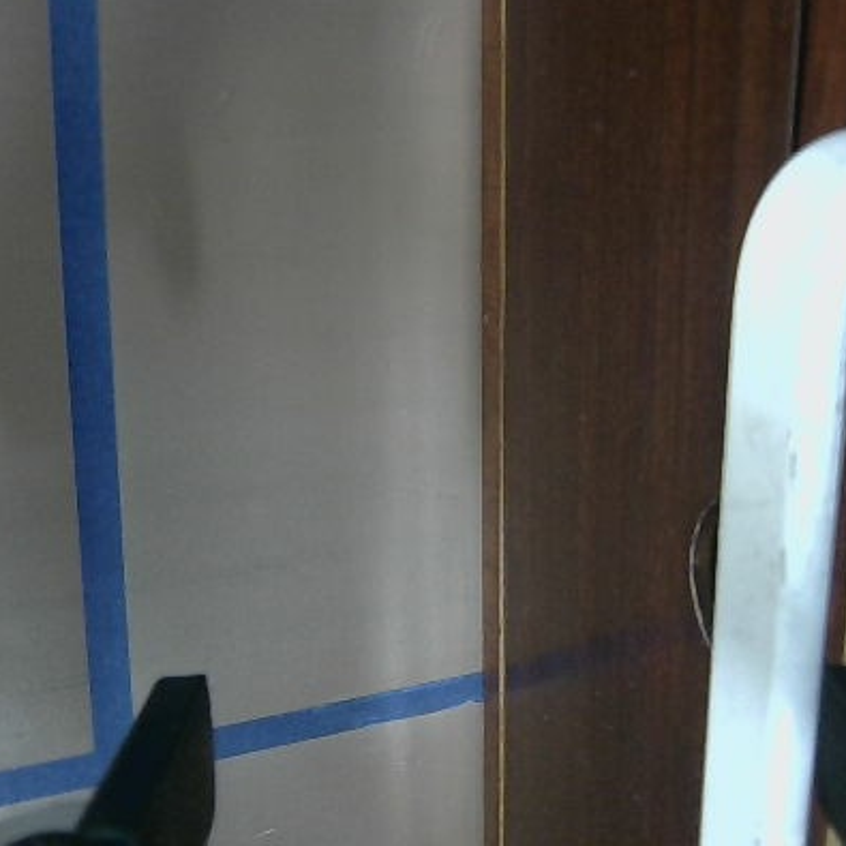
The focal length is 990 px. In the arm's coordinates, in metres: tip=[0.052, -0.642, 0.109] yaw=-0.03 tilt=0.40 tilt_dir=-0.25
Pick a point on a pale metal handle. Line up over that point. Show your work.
Pale metal handle: pixel (789, 463)
Where the gripper would land: (312, 475)
Gap right in the picture ≈ 0.014 m
Gap up in the picture ≈ 0.050 m
Picture right, in the arm's axes = (cos(yaw), sin(yaw)) = (cos(-0.03), sin(-0.03)) = (1.000, -0.030)
Picture up, in the arm's axes = (-sin(yaw), cos(yaw)) = (0.030, 1.000)
Move = gap right × picture right + gap up × picture up = 0.014 × (1.000, -0.030) + 0.050 × (0.030, 1.000) = (0.015, 0.050) m
Target = tip + move = (0.052, -0.642) + (0.015, 0.050) = (0.067, -0.592) m
Length of the move = √(0.015² + 0.050²) = 0.052 m
Lined up to begin with (within 0.02 m)? 0.052 ≥ 0.02, so no
